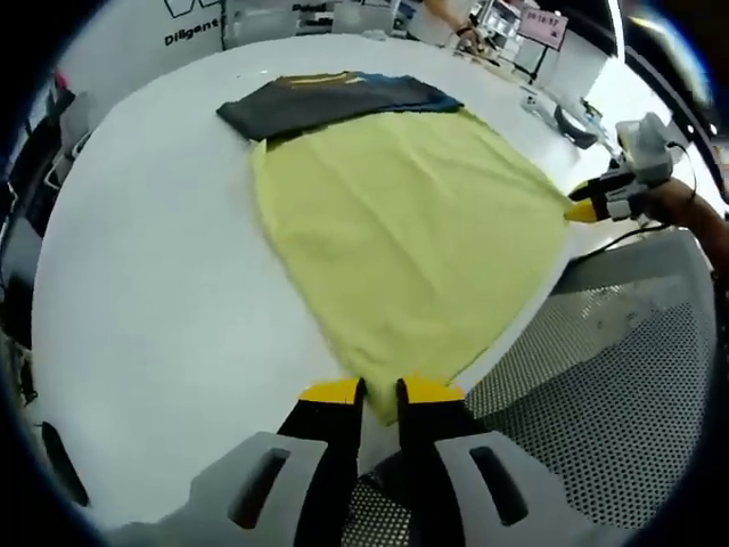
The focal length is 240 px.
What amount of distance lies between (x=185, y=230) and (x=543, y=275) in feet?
1.00

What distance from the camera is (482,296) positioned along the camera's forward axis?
15.6cm

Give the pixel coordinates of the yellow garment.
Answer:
[399, 239]

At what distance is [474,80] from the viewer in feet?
1.65

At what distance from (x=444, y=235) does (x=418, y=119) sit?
0.19 meters

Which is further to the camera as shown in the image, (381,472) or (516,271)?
(516,271)

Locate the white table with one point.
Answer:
[148, 262]

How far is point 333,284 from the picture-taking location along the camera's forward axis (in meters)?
0.14

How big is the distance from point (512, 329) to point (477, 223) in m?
0.09

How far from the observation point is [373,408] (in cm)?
11.6

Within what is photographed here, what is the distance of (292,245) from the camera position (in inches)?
5.86

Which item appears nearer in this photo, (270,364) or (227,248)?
(270,364)

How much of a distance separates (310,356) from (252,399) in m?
0.04

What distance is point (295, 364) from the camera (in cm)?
12.1

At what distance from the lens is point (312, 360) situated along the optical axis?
0.12 metres

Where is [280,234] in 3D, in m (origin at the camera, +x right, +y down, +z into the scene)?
(-0.059, -0.025, 0.151)

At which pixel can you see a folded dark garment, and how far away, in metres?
[330,100], 0.242 metres

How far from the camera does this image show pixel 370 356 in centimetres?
12.8

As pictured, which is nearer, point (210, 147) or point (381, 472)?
point (381, 472)

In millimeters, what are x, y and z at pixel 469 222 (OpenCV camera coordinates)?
(82, -41, 186)
